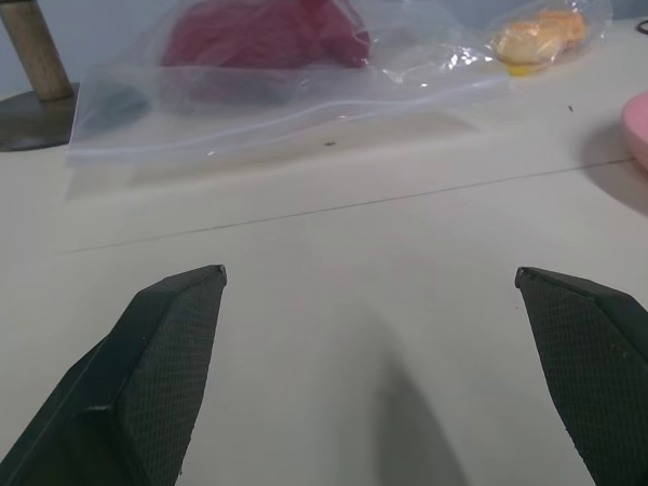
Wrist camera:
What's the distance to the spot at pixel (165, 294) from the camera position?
7.5 centimetres from the camera.

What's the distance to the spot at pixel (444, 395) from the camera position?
13.9 centimetres from the camera.

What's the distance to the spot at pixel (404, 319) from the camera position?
17.0 centimetres from the camera.

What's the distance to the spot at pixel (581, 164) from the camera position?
27.0 centimetres from the camera.

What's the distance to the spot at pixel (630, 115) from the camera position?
26.5 centimetres from the camera.

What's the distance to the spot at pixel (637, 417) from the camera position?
6.1 centimetres from the camera.

